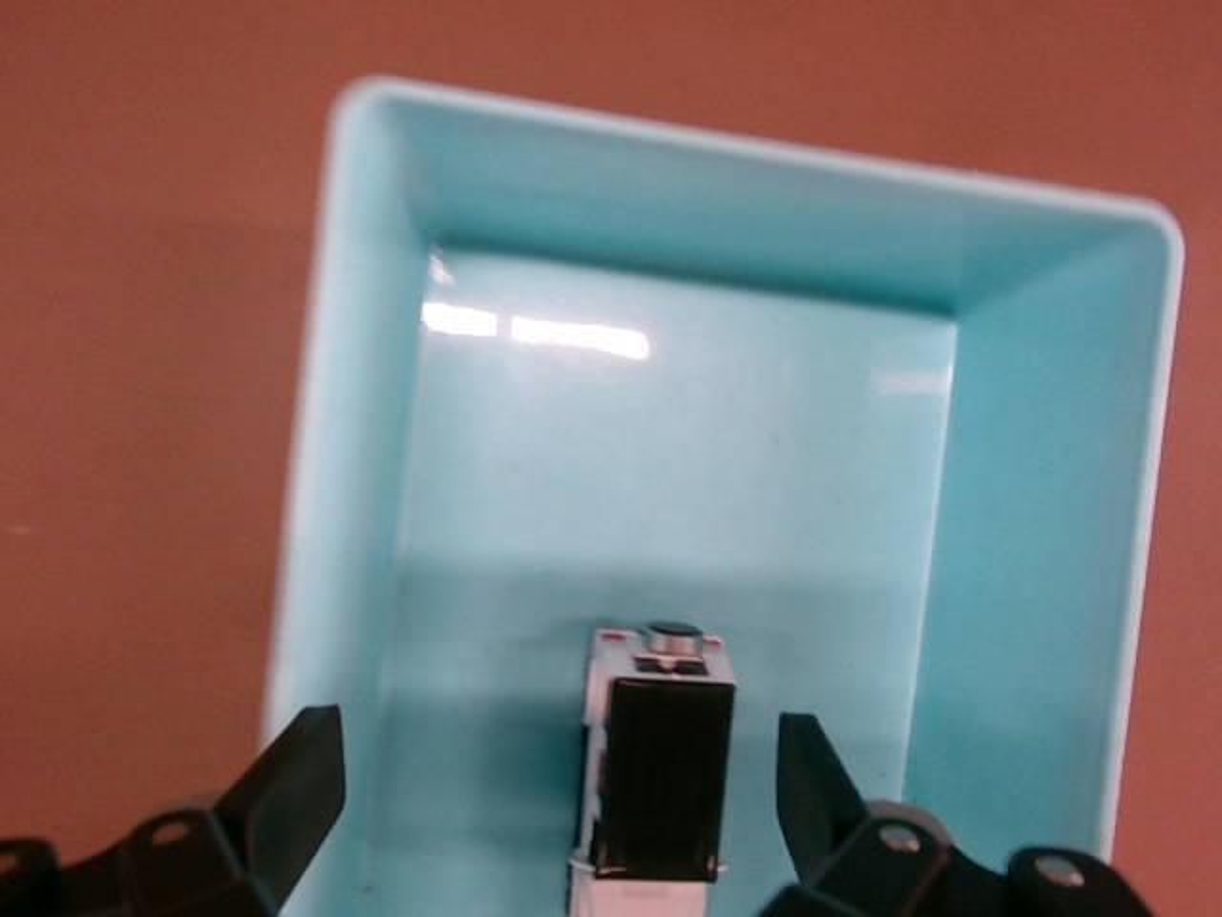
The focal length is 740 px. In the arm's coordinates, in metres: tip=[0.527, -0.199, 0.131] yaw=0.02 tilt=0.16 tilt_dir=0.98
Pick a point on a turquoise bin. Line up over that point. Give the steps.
Turquoise bin: pixel (816, 405)
Spot straight below the gripper: (555, 616)
Gap right in the image ≈ 0.108 m
Gap up in the image ≈ 0.084 m
Image right, in the arm's axes = (cos(yaw), sin(yaw)) = (cos(0.02), sin(0.02)) = (1.000, 0.020)
Image up, in the arm's axes = (-sin(yaw), cos(yaw)) = (-0.020, 1.000)
Move = gap right × image right + gap up × image up = 0.108 × (1.000, 0.020) + 0.084 × (-0.020, 1.000) = (0.106, 0.086) m
New position = tip + move = (0.527, -0.199) + (0.106, 0.086) = (0.633, -0.113) m
Distance to move = √(0.106² + 0.086²) = 0.136 m
Lined up already (within 0.02 m)? 0.136 ≥ 0.02, so no
